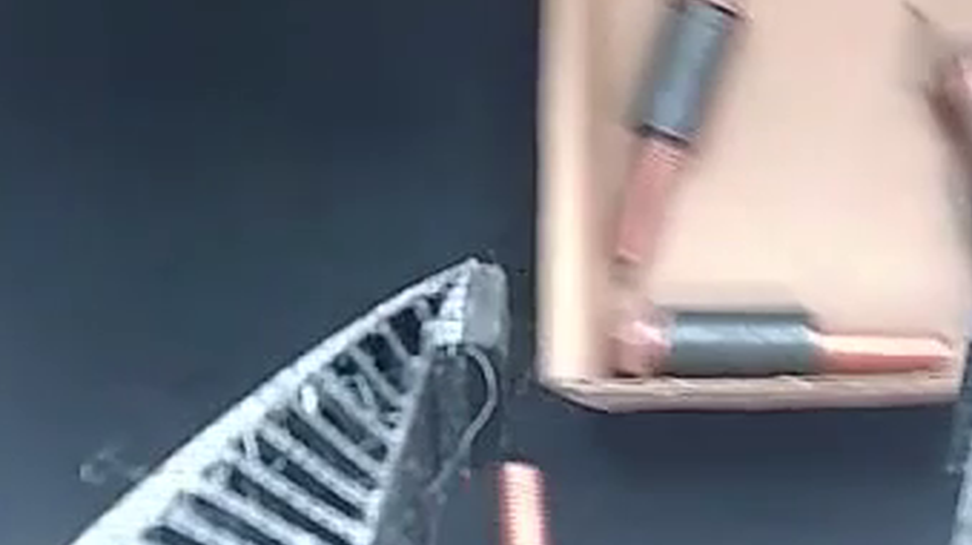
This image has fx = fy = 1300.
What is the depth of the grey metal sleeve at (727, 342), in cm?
28.6
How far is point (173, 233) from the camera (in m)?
0.343
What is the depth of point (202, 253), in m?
0.341
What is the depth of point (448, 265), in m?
0.331
